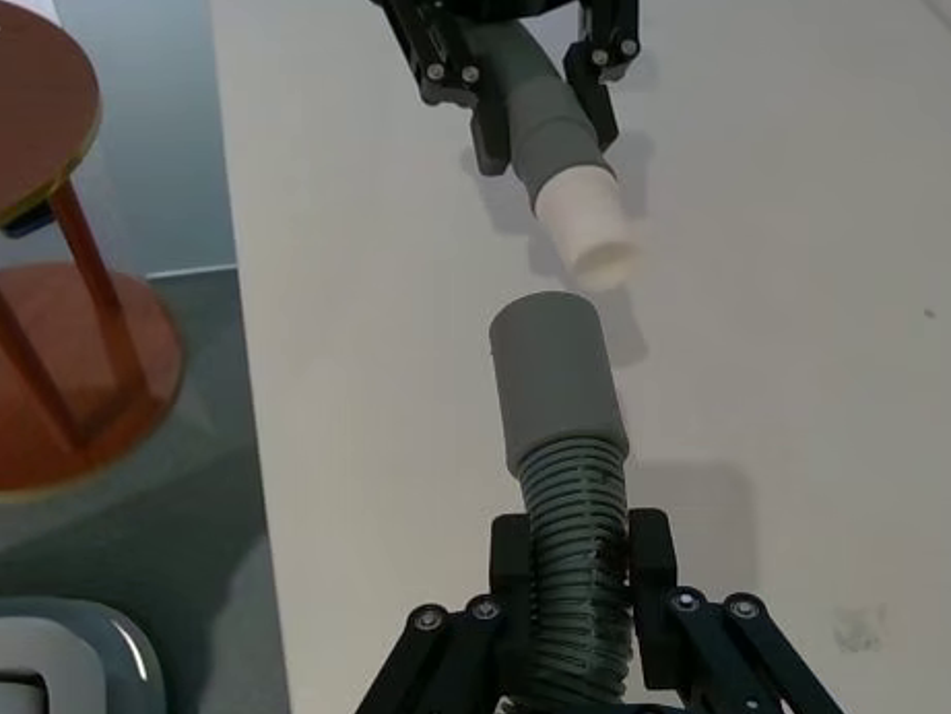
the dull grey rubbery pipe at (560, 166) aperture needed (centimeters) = 2.4
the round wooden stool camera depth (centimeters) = 97.0
